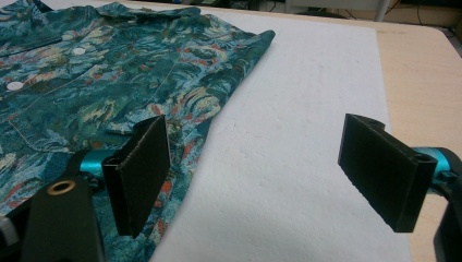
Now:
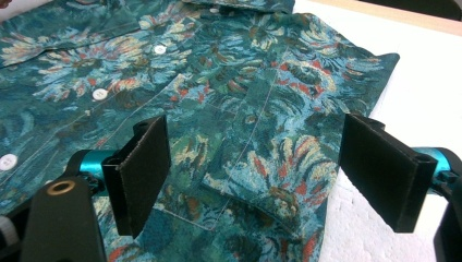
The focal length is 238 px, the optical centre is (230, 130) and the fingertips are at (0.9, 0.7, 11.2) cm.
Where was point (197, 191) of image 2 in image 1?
[102, 137]
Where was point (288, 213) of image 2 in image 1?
[173, 131]
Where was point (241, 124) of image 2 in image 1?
[145, 89]
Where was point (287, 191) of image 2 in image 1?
[175, 120]
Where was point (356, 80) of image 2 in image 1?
[241, 50]
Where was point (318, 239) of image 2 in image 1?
[196, 143]
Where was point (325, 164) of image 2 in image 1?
[207, 98]
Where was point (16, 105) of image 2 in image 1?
out of view
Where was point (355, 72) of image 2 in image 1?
[242, 46]
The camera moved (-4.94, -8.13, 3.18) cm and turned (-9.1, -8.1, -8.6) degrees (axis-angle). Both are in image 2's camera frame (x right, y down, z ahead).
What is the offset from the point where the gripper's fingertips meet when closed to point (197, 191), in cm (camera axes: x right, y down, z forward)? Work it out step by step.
In image 1: (102, 137)
Lens distortion: small
Without the rotation = (102, 137) rotated by (9.1, 8.1, 8.6) degrees = (144, 84)
Disparity in y = 84 - 191 = -107 px
Pixels from centre = 84 - 130 = -46 px
Depth = (focal length * move down - pixels from centre * move ahead) / disparity = (238 * (-8.13) - (-46) * 3.18) / (-107) = (-1934.94 - (-146.28)) / (-107) = -1788.66 / (-107) = 16.7 cm
Right of the camera = (x - centre x) * depth / focal length = (197 - 230) * 16.7 / 238 = -2.3 cm
Down from the camera = (y - centre y) * depth / focal length = (191 - 130) * 16.7 / 238 = 4.3 cm
Offset = (right, down, depth) - fingertips = (-2.3, 4.3, 16.7) - (0.9, 0.7, 11.2) = (-3.2, 3.6, 5.5) cm
Between the fingers? no
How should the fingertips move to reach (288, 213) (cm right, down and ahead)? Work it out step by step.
In image 1: (173, 131)
Lens distortion: small
Without the rotation = (173, 131) rotated by (9.1, 8.1, 8.6) degrees = (210, 87)
Disparity in y = 87 - 213 = -126 px
Pixels from centre = 87 - 130 = -43 px
Depth = (focal length * move down - pixels from centre * move ahead) / disparity = (238 * (-8.13) - (-43) * 3.18) / (-126) = (-1934.94 - (-136.74)) / (-126) = -1798.2 / (-126) = 14.3 cm
Right of the camera = (x - centre x) * depth / focal length = (288 - 230) * 14.3 / 238 = 3.5 cm
Down from the camera = (y - centre y) * depth / focal length = (213 - 130) * 14.3 / 238 = 5.0 cm
Offset = (right, down, depth) - fingertips = (3.5, 5.0, 14.3) - (0.9, 0.7, 11.2) = (2.6, 4.3, 3.1) cm
Between the fingers? no
